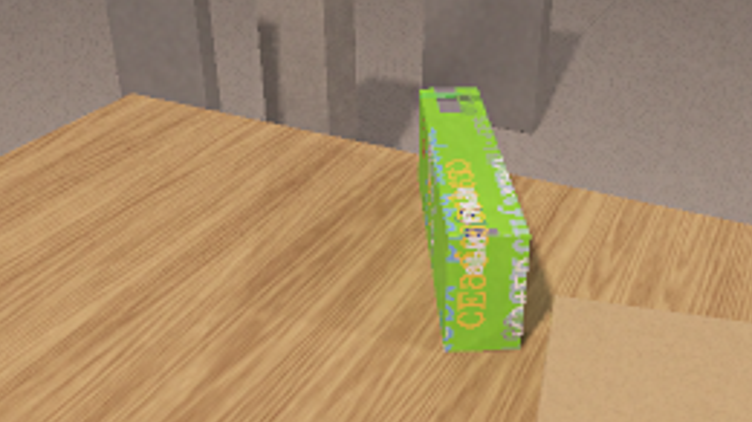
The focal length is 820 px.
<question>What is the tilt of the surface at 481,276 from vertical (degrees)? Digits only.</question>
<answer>0</answer>
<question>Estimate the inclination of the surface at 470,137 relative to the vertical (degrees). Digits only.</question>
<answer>90</answer>
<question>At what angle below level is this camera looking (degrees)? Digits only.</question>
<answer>30</answer>
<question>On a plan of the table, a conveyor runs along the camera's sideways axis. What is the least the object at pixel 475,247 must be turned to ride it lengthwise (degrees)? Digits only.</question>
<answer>89</answer>
